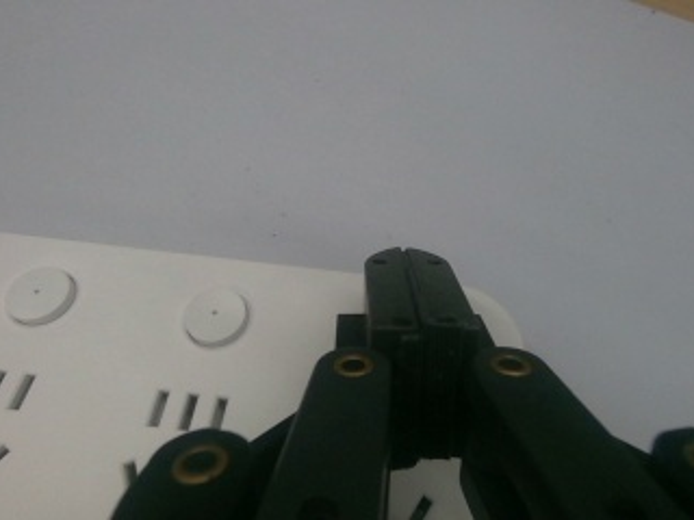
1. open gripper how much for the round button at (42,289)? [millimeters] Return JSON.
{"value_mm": 15}
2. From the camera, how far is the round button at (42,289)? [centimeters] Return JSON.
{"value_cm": 10.9}
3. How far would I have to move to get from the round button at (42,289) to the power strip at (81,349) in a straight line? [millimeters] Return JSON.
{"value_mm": 19}
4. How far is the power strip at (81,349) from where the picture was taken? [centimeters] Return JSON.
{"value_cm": 10.3}
